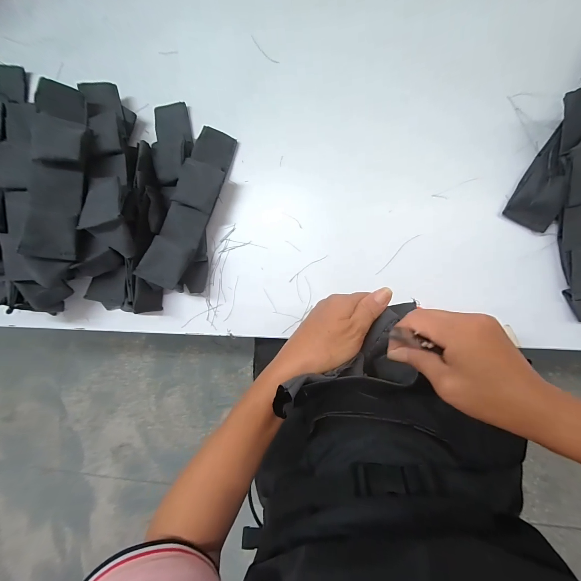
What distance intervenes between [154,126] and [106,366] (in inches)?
54.04

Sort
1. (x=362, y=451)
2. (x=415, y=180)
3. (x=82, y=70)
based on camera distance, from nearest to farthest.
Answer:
(x=362, y=451), (x=415, y=180), (x=82, y=70)

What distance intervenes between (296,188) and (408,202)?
0.131 meters

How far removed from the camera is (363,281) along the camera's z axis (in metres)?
0.326

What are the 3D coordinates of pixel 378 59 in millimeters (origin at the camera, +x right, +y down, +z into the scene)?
(99, -260, 313)

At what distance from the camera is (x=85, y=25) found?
37.4 centimetres

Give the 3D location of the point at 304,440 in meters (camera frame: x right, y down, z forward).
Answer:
(0.016, 0.168, 0.312)

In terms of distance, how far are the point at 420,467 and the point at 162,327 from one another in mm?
333

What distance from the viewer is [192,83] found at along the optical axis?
1.158ft

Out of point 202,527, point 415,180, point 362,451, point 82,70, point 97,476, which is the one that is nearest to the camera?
point 202,527

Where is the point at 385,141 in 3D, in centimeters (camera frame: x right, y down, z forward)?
(11.2, -17.6, 32.7)

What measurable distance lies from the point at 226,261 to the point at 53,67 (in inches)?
13.80

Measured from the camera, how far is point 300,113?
33.3 centimetres

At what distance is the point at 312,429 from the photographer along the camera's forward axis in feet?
1.035

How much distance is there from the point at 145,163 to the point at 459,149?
35.4 cm

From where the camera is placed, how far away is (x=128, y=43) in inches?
14.60

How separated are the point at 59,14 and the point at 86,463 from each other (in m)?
1.808

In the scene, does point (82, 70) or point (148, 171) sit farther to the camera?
point (82, 70)

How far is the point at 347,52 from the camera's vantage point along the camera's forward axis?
12.44 inches

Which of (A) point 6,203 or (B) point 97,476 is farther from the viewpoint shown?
(B) point 97,476

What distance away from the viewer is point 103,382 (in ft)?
4.804

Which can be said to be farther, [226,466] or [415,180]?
[415,180]

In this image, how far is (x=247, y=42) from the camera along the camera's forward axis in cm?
34.0
